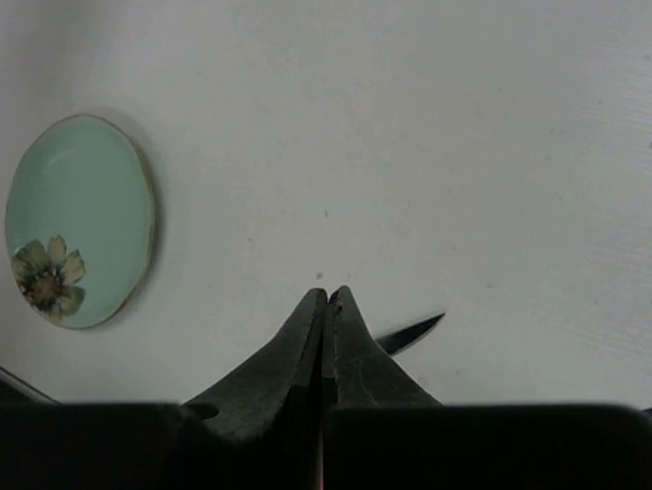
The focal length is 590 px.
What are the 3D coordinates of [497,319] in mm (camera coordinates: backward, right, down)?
(-381, 113, 49)

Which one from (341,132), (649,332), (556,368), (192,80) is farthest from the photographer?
(192,80)

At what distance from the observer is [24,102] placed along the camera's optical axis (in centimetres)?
61.7

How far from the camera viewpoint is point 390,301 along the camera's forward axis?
41.7 centimetres

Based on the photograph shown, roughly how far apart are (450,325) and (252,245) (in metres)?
0.173

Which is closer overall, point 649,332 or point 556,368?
point 649,332

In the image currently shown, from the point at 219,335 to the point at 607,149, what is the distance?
1.068 feet

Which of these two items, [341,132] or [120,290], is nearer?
[341,132]

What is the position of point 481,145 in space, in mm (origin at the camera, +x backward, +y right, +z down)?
(-386, 105, -67)

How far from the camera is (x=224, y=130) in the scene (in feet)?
1.604

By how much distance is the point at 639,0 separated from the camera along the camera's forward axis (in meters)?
0.339

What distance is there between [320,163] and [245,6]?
0.154 metres

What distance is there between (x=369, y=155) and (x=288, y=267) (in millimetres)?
108

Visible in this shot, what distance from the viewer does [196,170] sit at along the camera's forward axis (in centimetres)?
50.3

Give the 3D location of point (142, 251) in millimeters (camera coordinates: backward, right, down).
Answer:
(-522, -162, 6)

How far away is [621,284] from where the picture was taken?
345 mm

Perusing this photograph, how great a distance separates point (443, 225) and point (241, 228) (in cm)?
17.0

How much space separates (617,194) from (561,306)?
7.7 cm

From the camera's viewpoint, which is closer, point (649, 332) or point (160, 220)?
point (649, 332)

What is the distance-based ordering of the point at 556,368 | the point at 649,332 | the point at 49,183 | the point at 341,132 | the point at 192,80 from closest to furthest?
the point at 649,332 → the point at 556,368 → the point at 341,132 → the point at 192,80 → the point at 49,183

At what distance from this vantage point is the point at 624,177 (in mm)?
343

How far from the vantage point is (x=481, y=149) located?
385mm

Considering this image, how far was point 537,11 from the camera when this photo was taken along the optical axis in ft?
1.205
